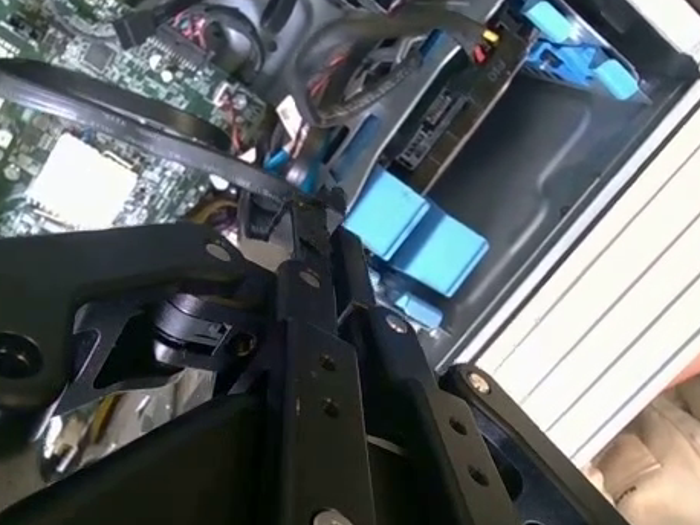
Prompt: the camera and the spot at pixel 135,176 less than 20 cm apart? Reply YES or NO.
Response: NO.

Prompt: Is the spot at pixel 51,170 further away from the camera than the spot at pixel 263,515? Reply YES or NO.
Response: YES.

Prompt: Compute the depth of the spot at pixel 25,14 in camera coordinates. No need to be exact.
Response: 28 cm.

Prompt: Relative to the camera, is the spot at pixel 497,481 nearer than the spot at pixel 175,93? Reply YES or NO.
Response: YES.

Prompt: How far away from the viewer does the spot at pixel 670,28 sit? No need to be exact.
Response: 20 cm.

Prompt: Estimate, in the real 3D scene, the distance from the spot at pixel 51,170 to the spot at pixel 135,176. No need to be exact.
Response: 4 cm.

